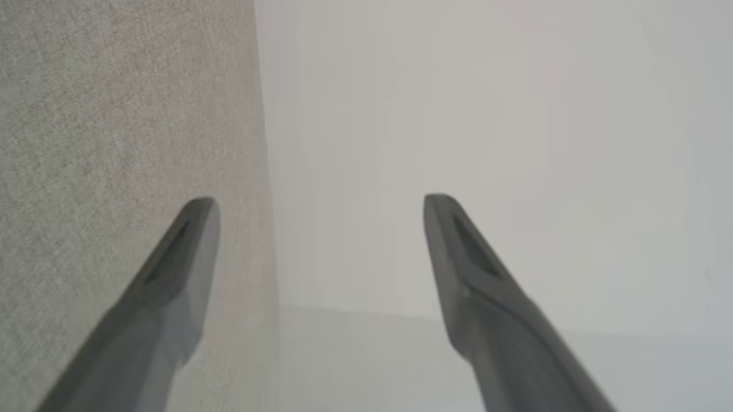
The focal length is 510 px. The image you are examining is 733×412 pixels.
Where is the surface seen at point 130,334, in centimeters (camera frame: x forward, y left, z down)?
(7.2, 3.3, 1.8)

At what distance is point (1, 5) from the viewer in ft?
0.39

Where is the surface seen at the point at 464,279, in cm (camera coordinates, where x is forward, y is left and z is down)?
(8.2, -1.5, 1.1)

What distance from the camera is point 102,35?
15.8 cm

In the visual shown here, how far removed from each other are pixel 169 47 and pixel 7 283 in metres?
0.11

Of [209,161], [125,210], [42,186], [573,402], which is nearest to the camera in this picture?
[573,402]

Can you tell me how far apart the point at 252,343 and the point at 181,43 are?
22.2 centimetres

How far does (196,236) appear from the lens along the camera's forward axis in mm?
91

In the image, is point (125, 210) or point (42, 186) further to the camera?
point (125, 210)

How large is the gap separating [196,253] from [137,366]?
2.3 centimetres

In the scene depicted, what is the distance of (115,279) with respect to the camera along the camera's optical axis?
0.19 m

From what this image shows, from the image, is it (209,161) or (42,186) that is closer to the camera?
(42,186)

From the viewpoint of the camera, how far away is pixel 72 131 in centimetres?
15.1

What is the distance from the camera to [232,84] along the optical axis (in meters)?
0.27

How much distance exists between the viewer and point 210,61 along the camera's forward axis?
0.24 metres

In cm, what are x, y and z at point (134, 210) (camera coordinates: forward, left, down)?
(19.0, 8.9, 0.2)

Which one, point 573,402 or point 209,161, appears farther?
point 209,161

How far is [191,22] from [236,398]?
9.56 inches

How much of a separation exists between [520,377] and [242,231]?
0.25 meters

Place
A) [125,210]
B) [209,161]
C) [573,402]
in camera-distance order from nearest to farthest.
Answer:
[573,402] < [125,210] < [209,161]

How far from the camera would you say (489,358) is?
77 millimetres

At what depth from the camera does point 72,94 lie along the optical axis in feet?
0.49
